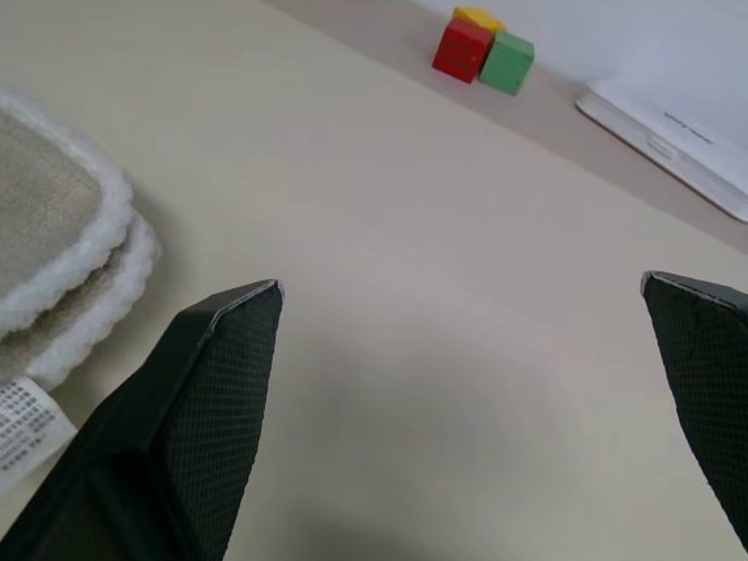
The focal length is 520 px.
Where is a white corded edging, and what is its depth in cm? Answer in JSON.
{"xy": [50, 368], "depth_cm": 13.5}
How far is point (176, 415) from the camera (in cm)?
6.0
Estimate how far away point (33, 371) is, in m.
0.133
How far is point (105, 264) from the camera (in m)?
0.155
